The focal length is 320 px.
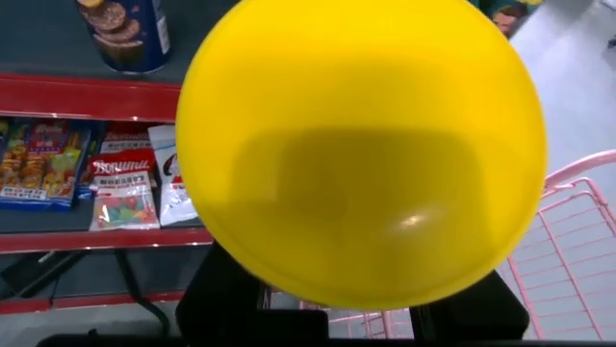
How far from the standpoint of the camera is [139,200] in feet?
2.165

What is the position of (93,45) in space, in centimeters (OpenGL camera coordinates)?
(-21.7, 13.6, -32.1)

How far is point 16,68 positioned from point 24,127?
0.504 metres

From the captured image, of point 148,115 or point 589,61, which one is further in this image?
point 589,61

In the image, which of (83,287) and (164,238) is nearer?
(164,238)

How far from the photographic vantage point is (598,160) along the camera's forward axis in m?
0.552

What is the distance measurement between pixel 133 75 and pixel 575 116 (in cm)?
281.2

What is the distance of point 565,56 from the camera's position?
251.9 cm

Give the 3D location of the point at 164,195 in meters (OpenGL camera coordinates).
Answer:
(-0.302, -0.037, -0.674)

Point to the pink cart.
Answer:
(577, 231)

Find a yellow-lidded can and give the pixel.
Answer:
(361, 145)

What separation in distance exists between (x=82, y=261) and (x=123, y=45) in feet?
3.118

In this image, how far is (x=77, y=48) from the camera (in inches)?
12.45

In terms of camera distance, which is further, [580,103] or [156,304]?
[580,103]

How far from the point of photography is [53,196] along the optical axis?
2.059 ft

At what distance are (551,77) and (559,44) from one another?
454mm

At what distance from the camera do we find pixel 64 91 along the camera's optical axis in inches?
11.92

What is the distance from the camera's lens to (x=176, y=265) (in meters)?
1.013

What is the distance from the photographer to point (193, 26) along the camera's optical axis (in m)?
0.363
